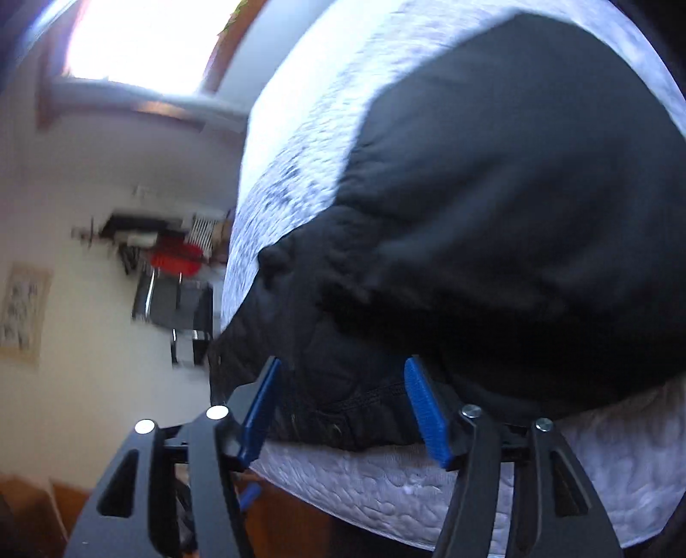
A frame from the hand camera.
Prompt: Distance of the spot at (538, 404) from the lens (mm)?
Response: 112 mm

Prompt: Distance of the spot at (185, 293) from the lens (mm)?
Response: 1708 mm

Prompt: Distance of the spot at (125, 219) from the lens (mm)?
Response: 1430 mm

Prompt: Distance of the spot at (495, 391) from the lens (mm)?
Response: 136 mm

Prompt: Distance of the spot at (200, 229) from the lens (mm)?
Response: 2231 mm

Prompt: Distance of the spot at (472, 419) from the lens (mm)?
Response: 65 mm

